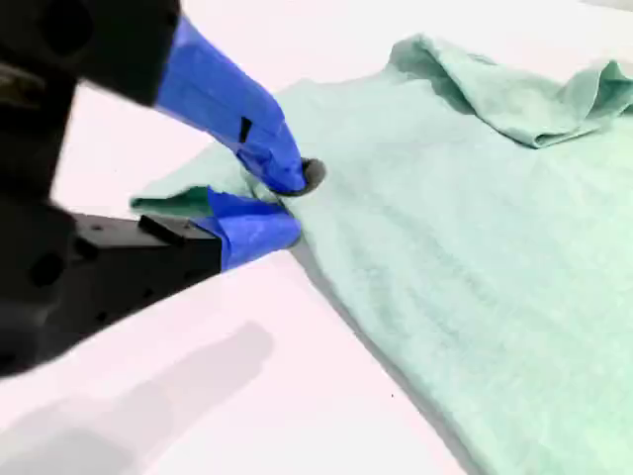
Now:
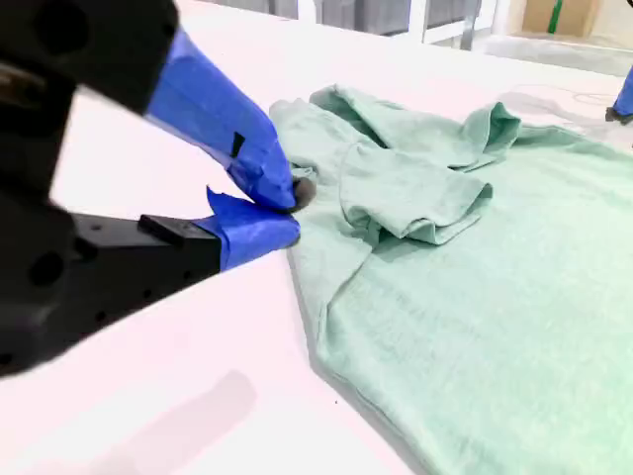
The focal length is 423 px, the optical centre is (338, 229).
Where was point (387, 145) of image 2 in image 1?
[472, 106]
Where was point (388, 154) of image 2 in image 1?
[472, 117]
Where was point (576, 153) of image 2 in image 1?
out of view
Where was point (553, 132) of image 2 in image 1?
out of view
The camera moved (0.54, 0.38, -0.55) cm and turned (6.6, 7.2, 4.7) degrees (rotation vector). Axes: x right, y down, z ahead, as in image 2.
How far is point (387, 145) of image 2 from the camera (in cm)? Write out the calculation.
In image 1: (472, 106)
Lens distortion: too large to triangulate
Estimated depth ≈ 17.5 cm
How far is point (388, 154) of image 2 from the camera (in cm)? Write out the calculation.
In image 1: (472, 117)
Lens distortion: too large to triangulate
Estimated depth ≈ 16.4 cm
